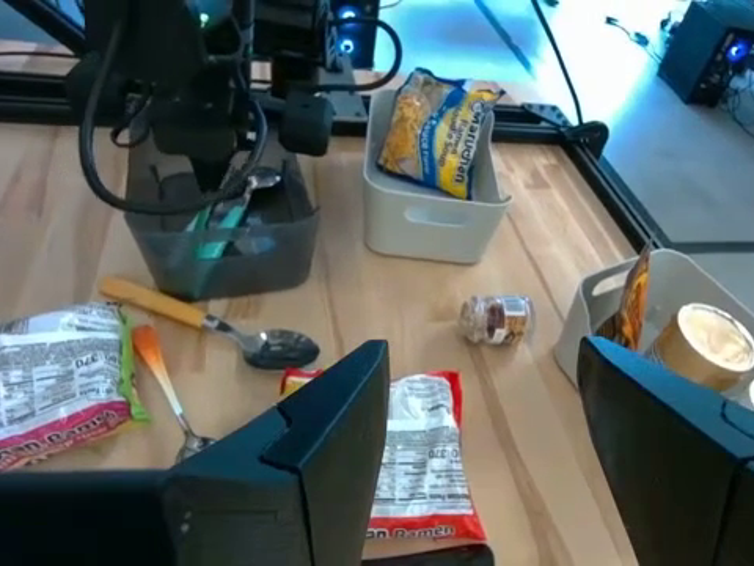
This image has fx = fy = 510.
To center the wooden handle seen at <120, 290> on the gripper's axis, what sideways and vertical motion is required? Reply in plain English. The sideways and vertical offset from the gripper's axis to the wooden handle seen at <120, 290> is 26.9 centimetres to the left and 9.3 centimetres down.
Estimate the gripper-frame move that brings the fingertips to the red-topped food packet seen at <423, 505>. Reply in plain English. In the gripper's frame, the offset from the fingertips to the red-topped food packet seen at <423, 505> is 2.5 centimetres to the left, 18.3 centimetres down and 14.8 centimetres forward.
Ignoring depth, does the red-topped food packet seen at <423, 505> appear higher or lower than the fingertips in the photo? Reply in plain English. In the photo, the red-topped food packet seen at <423, 505> appears lower than the fingertips.
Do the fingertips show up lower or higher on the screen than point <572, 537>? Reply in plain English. The fingertips are higher in the frame.
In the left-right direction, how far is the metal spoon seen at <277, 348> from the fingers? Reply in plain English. Taken left-right from the claw, the metal spoon seen at <277, 348> is located 13.8 centimetres to the left.
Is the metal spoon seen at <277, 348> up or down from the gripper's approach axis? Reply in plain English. For pointing at the metal spoon seen at <277, 348>, the required vertical shift in the gripper's frame is down.
